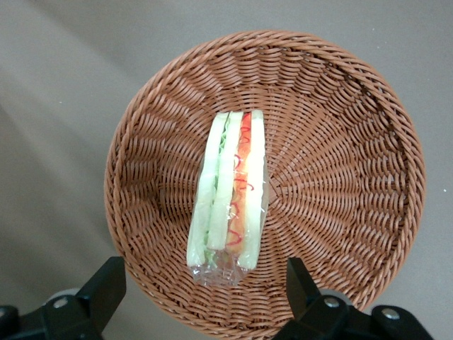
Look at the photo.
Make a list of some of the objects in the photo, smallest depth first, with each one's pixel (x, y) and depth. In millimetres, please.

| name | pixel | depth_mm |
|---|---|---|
| wrapped sandwich | [230, 208] | 200 |
| brown wicker basket | [345, 161] | 287 |

